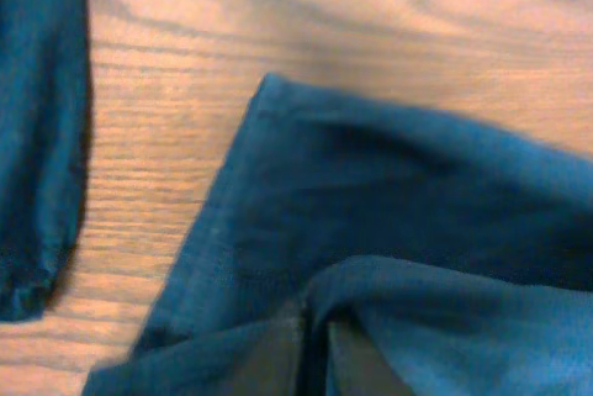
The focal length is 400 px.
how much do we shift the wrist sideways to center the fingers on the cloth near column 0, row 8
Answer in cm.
left 16.2cm
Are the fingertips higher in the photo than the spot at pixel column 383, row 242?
no
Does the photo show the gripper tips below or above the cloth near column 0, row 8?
below
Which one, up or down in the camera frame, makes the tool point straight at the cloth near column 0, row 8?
up
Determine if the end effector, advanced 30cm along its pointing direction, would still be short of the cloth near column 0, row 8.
no
